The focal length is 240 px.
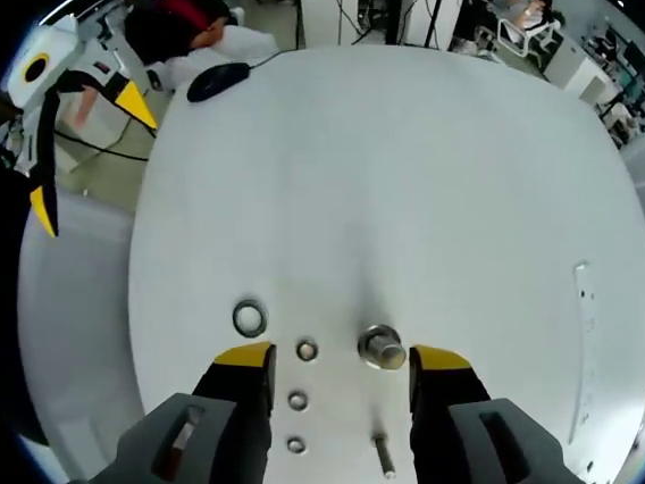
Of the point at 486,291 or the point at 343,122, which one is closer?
the point at 486,291

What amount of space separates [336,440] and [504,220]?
0.28 metres

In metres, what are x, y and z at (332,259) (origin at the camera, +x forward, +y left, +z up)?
(0.215, -0.009, -0.016)

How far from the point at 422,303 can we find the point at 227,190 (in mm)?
229

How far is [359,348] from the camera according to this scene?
0.19m

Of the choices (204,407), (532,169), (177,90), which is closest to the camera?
(204,407)

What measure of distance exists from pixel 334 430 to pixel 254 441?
5.90 inches

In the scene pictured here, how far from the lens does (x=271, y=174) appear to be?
24.7cm

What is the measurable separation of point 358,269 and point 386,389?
0.367 feet

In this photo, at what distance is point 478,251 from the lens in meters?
0.21

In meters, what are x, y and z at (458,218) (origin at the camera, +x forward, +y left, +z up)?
(0.218, -0.138, 0.024)

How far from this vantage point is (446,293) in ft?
0.65

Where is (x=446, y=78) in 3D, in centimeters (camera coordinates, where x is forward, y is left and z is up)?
(28.6, -19.8, 26.6)

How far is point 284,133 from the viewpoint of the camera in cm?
26.4

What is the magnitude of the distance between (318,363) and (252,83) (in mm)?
382

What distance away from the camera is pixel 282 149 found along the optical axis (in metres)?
0.26

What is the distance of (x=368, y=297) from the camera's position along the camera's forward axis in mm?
203

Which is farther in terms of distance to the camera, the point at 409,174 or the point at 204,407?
the point at 409,174

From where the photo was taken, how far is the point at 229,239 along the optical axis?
229mm

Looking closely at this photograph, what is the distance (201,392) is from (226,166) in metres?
0.25

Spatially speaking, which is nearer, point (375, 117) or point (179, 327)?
point (179, 327)

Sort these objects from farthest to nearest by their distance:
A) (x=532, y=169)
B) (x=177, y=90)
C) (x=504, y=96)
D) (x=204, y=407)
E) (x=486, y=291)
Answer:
(x=177, y=90) → (x=504, y=96) → (x=532, y=169) → (x=486, y=291) → (x=204, y=407)

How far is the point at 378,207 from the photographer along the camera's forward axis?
22.7 cm
